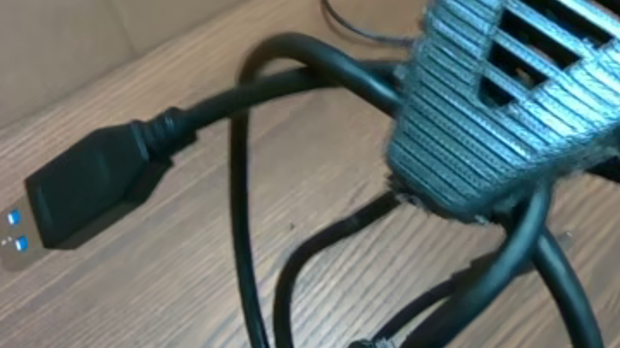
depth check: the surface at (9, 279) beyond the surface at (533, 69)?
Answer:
Yes.
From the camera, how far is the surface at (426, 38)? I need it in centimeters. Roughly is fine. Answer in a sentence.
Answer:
From the viewpoint of this photo, the surface at (426, 38) is 8 cm away.
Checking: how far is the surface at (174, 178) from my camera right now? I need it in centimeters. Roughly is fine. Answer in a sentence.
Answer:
From the look of it, the surface at (174, 178) is 46 cm from the camera.
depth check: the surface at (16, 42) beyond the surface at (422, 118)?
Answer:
Yes.
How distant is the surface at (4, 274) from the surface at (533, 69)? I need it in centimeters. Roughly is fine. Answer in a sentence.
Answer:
As the crow flies, the surface at (533, 69) to the surface at (4, 274) is 43 cm.
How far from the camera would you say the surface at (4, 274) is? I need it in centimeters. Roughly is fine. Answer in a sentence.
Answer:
In camera coordinates, the surface at (4, 274) has a depth of 42 cm.
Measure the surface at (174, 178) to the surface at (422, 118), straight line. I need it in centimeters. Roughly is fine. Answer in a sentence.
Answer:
The vector from the surface at (174, 178) to the surface at (422, 118) has a length of 40 cm.
